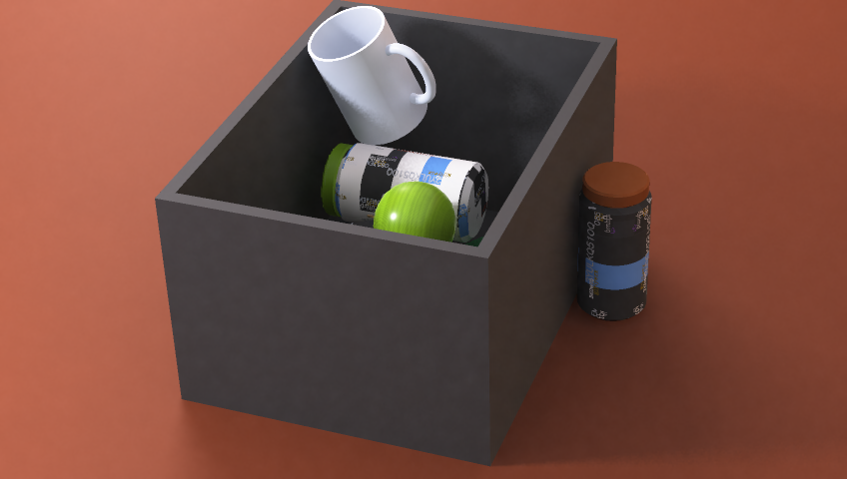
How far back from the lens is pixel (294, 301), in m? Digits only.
1.53

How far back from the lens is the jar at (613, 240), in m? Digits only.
1.67

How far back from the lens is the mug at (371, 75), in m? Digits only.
1.72

